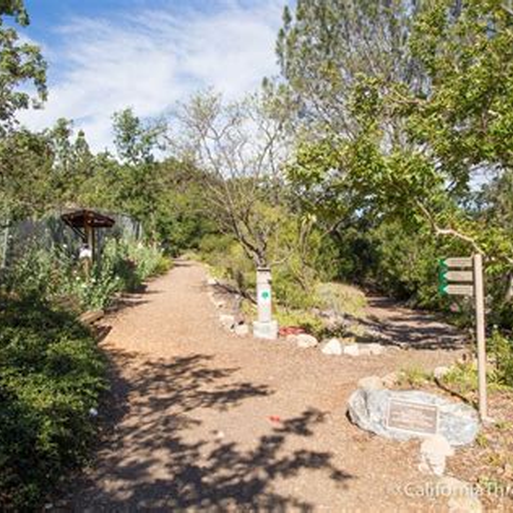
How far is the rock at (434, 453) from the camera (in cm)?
348.4
